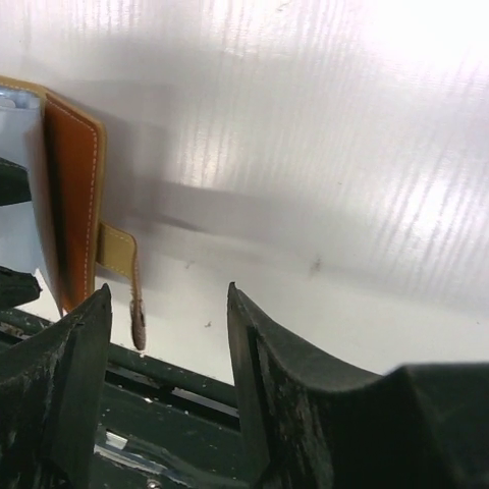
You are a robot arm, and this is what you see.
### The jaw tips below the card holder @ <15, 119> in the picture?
Yes

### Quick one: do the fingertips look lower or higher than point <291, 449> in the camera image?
Higher

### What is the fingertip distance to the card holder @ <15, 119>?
Approx. 4.3 inches

